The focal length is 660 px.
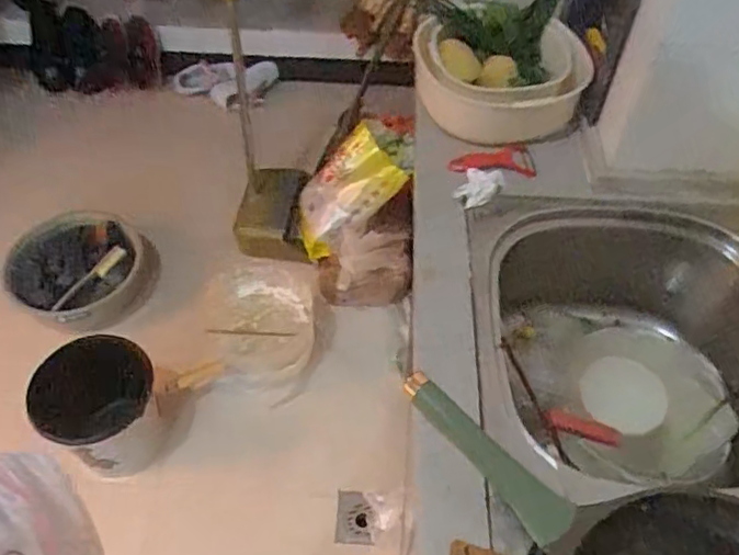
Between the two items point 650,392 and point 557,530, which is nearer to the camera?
point 557,530

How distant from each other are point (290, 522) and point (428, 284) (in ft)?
2.707

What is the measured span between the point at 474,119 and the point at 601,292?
31.0 cm

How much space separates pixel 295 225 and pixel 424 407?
1.103 meters

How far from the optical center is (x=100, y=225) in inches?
64.79

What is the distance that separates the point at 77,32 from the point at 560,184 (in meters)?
1.370

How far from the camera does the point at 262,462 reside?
145.9cm

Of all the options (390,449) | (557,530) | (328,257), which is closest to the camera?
(557,530)

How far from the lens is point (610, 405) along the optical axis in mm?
844

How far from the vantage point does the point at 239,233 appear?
5.736ft

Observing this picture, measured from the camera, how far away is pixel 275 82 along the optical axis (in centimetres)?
207.8

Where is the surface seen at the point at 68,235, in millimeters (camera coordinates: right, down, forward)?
(-770, -108, 1677)

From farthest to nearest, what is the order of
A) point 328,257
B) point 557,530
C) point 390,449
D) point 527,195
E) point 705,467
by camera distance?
point 328,257 > point 390,449 > point 527,195 > point 705,467 > point 557,530

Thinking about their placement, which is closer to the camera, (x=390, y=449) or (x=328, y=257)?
(x=390, y=449)

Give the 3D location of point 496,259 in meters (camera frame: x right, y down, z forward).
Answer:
(0.162, -0.023, 0.838)

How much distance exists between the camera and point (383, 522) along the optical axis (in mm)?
1343

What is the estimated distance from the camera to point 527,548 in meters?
0.614

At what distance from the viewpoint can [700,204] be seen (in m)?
0.931

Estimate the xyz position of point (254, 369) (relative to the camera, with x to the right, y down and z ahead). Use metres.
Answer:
(-0.261, 0.208, 1.491)

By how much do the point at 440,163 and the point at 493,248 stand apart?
244 millimetres

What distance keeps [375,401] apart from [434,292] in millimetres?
729

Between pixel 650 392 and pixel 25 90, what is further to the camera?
pixel 25 90

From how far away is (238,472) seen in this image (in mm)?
1451
